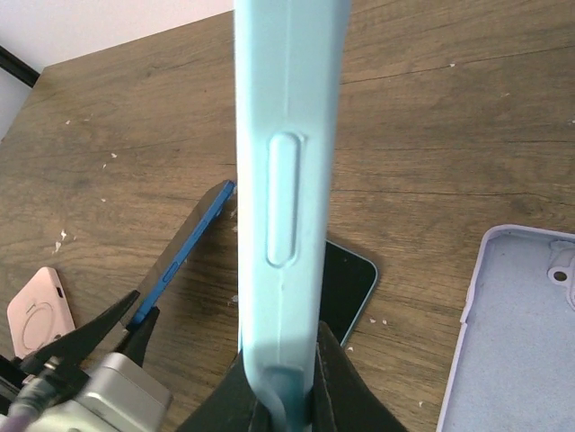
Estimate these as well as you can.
From where the picture was taken, point (482, 292) is about 21.9cm away.
From where the picture was taken, point (149, 391) is about 17.2cm away.
From where the picture was taken, point (210, 173) is about 38.1cm away.
From where the picture was taken, point (117, 319) is about 23.8cm away.
From where the picture was taken, point (240, 51) is about 4.0cm away.
From where the picture was taken, point (552, 295) is about 20.3cm away.
In camera coordinates, point (573, 187) has a depth of 22.4cm.
The segment joining point (552, 295) and point (482, 292) has a length of 3.7cm.
